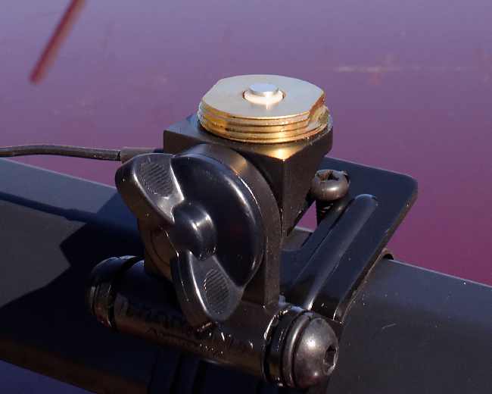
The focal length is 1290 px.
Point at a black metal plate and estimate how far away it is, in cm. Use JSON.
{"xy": [347, 239], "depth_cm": 31.0}
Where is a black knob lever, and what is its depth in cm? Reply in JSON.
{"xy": [199, 224], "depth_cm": 26.9}
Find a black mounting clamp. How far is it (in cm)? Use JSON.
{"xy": [248, 234], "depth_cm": 26.8}
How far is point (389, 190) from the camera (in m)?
0.33
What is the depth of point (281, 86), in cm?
28.8
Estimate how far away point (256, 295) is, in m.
0.28
